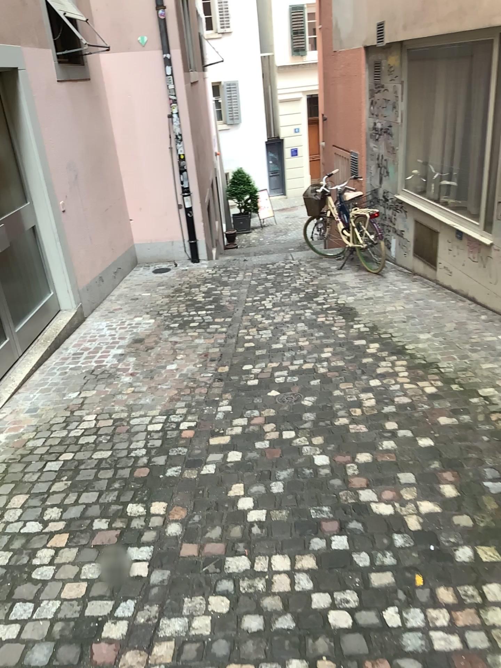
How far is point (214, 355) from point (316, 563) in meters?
2.55

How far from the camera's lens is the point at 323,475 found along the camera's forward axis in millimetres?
2787

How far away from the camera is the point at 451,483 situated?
263 centimetres

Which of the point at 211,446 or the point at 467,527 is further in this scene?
the point at 211,446

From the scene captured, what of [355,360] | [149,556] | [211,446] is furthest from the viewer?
[355,360]

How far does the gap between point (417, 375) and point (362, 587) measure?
76.1 inches

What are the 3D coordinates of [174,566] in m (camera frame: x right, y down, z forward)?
(-0.30, 0.97, 2.26)

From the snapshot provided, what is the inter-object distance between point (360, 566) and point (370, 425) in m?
1.12

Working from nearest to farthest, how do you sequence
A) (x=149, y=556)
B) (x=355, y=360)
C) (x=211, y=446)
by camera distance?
(x=149, y=556) → (x=211, y=446) → (x=355, y=360)

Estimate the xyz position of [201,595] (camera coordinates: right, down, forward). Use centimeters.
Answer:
(-18, 101, 210)

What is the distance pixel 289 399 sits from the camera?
3658 mm

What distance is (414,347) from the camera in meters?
4.25

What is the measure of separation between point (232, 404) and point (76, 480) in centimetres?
114

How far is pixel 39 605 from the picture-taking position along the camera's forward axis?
82.5 inches

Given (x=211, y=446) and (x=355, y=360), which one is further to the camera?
(x=355, y=360)

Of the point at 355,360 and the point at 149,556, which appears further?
the point at 355,360

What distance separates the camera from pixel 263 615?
1.98m

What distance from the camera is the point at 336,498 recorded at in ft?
8.53

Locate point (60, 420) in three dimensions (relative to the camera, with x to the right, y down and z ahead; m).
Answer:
(-1.25, 0.62, 3.67)

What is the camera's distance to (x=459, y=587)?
2055 mm

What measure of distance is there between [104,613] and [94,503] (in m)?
0.73

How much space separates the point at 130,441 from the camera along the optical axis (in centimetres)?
333

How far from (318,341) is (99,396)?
180 centimetres
